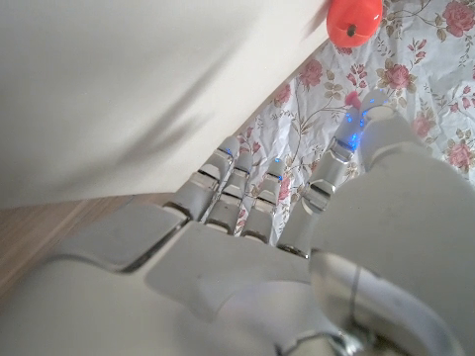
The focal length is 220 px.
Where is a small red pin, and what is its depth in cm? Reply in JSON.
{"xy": [353, 18], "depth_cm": 23.4}
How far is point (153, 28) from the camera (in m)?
0.086
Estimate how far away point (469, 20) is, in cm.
53.0
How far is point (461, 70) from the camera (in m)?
0.532
